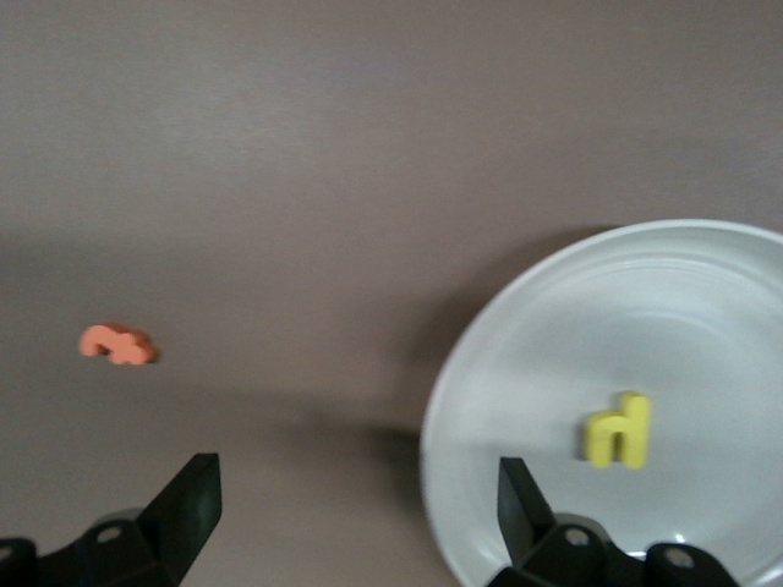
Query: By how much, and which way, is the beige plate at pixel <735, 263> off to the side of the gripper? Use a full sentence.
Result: The lateral move that lines the hand up with the beige plate at pixel <735, 263> is 15 cm to the right.
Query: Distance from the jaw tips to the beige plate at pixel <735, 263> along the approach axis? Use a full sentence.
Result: The axial distance from the jaws to the beige plate at pixel <735, 263> is 3 cm.
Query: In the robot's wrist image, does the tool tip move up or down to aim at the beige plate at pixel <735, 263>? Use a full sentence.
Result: For pointing at the beige plate at pixel <735, 263>, the required shift in the wrist image is up.
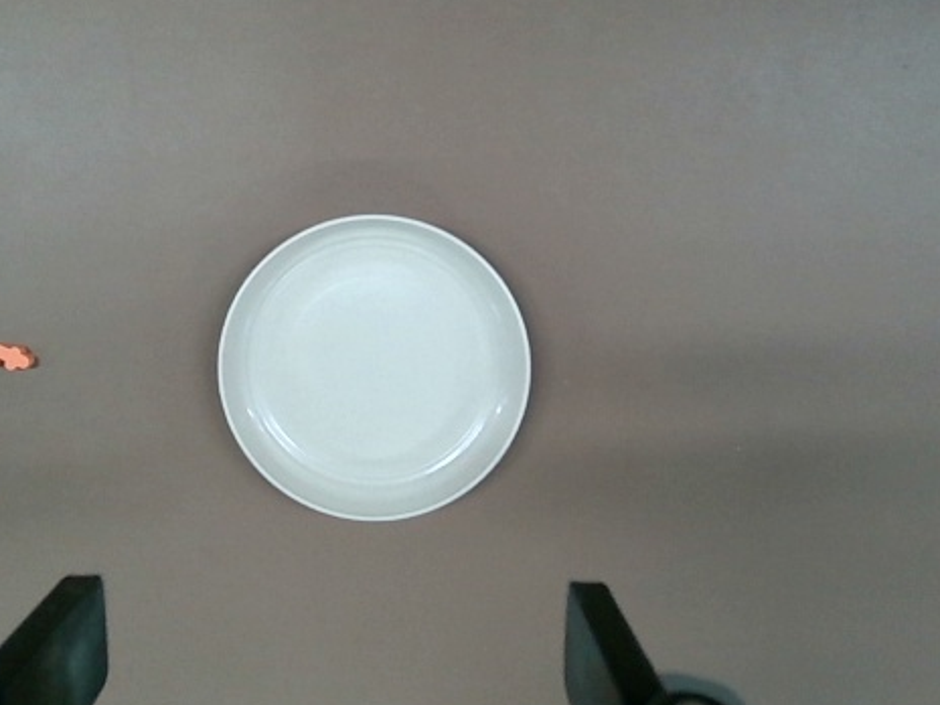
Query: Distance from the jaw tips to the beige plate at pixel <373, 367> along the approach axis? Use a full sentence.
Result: The axial distance from the jaws to the beige plate at pixel <373, 367> is 36 cm.
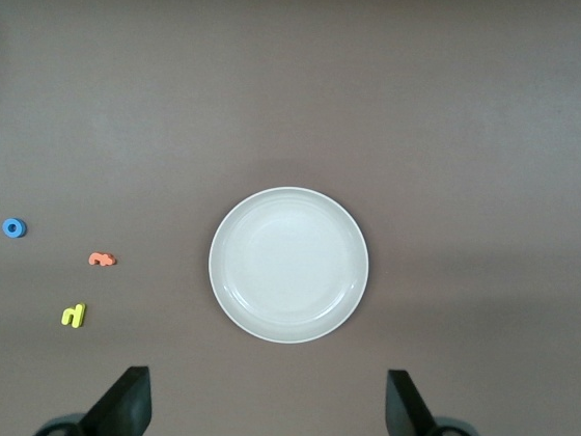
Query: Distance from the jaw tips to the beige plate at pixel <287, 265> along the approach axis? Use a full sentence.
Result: The axial distance from the jaws to the beige plate at pixel <287, 265> is 36 cm.
